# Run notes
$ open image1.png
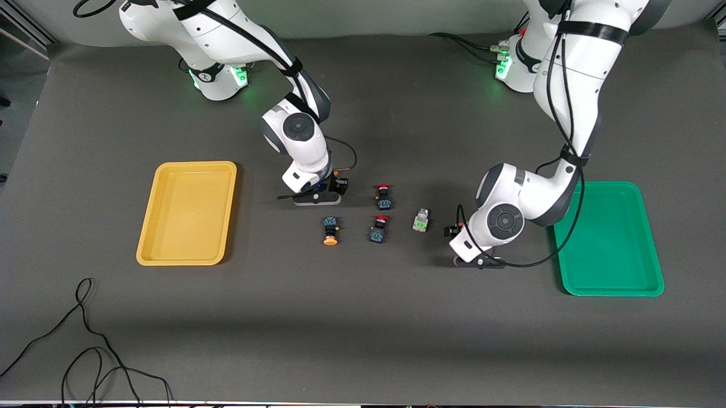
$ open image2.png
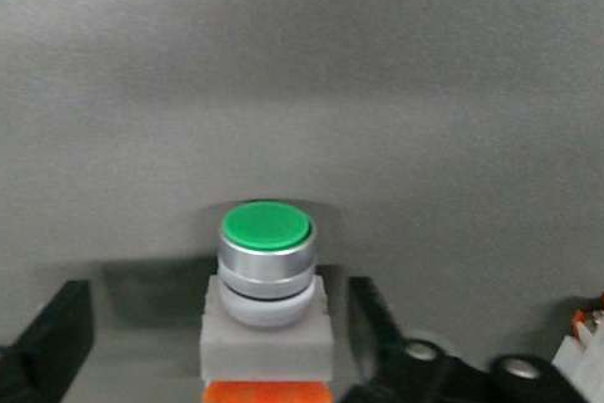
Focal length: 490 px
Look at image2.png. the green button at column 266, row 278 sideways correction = 0.6 in to the right.
